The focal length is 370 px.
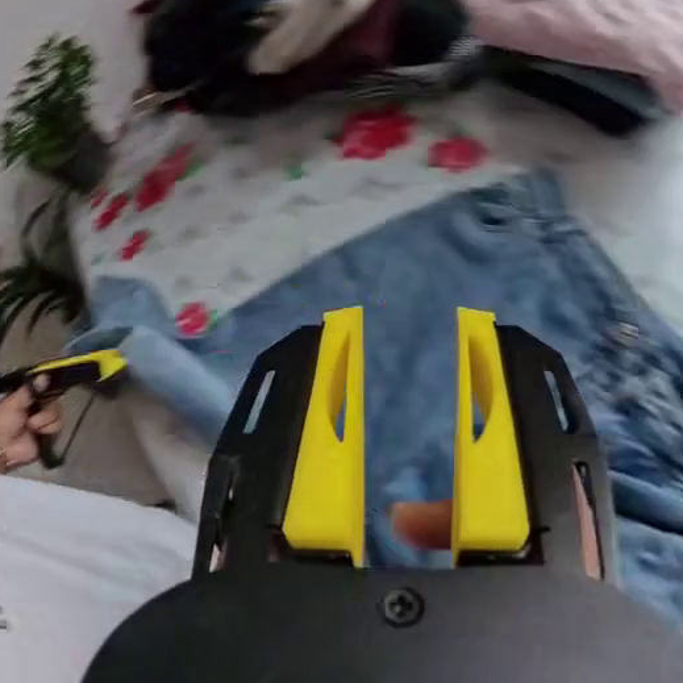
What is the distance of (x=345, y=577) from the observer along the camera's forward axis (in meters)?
0.050

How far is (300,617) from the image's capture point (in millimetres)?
46

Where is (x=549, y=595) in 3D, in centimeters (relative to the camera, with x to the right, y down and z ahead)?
(3.0, 3.9, 4.2)

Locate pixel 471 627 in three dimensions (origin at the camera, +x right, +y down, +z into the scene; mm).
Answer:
(17, 41, 41)

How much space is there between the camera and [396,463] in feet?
1.146

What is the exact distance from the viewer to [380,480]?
348 mm

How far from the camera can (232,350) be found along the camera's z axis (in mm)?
496

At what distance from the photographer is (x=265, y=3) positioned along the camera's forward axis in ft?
1.388

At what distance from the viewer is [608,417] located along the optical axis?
0.275 m

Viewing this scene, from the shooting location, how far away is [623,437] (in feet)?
0.852

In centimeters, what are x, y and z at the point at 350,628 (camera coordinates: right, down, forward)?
(0.0, 4.1, 4.4)

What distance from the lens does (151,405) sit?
0.522m
